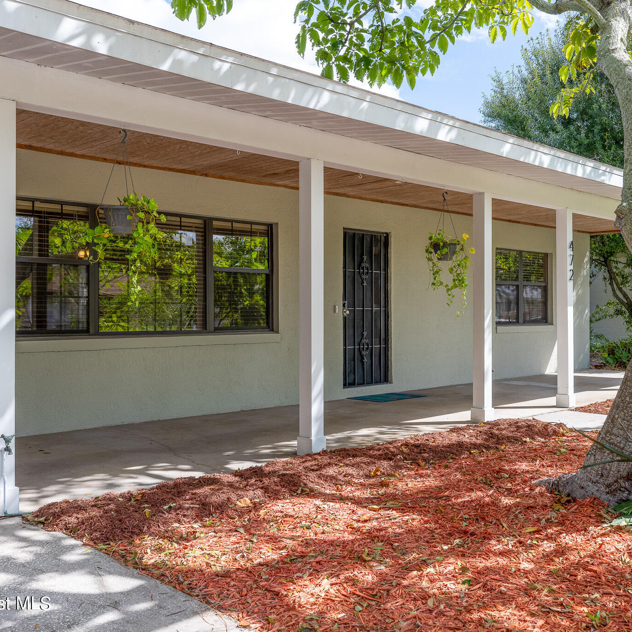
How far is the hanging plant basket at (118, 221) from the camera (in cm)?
527.3
